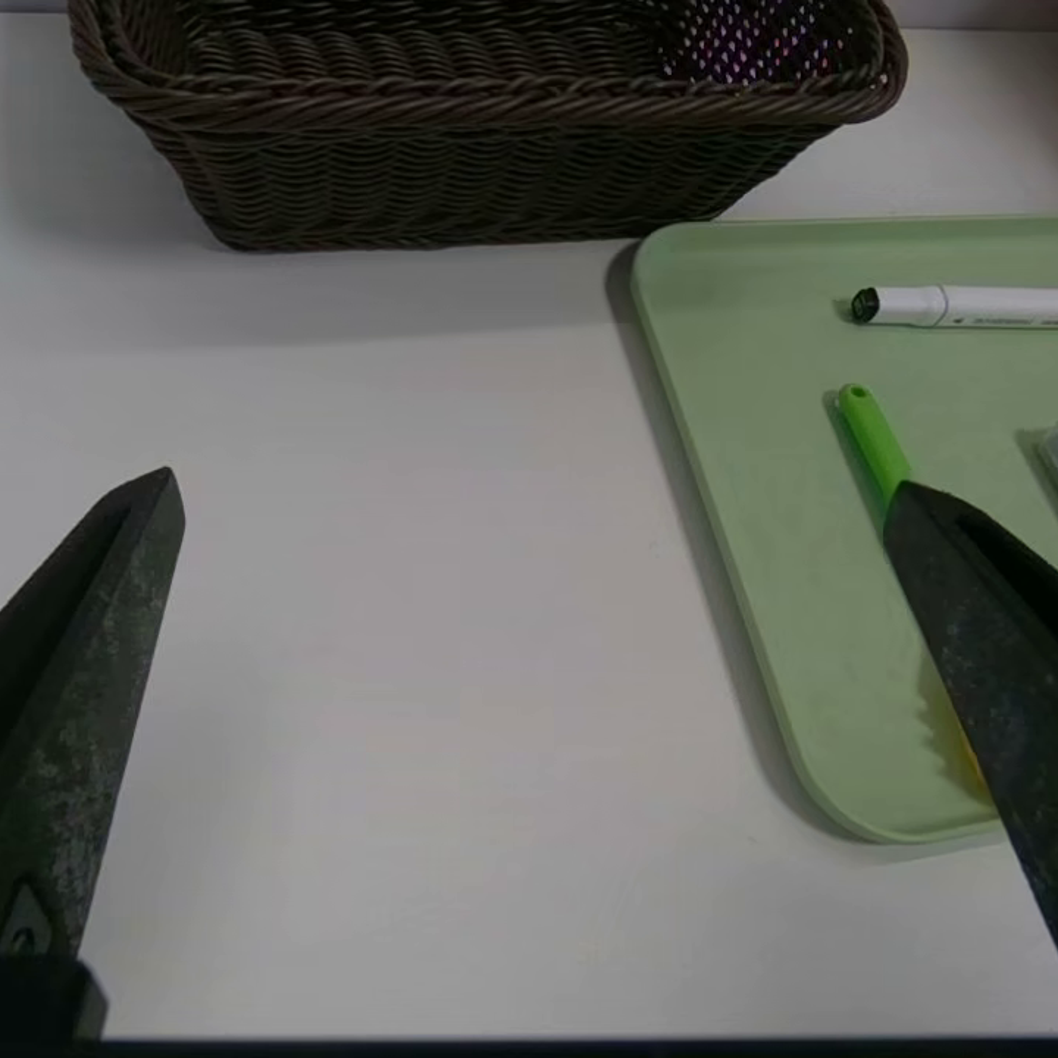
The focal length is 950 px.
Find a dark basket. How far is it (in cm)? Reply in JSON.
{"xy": [365, 122], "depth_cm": 29.7}
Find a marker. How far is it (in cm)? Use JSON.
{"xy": [907, 306], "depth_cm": 40.5}
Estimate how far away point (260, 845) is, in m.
0.28
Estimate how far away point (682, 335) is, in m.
0.40
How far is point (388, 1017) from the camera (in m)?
0.26
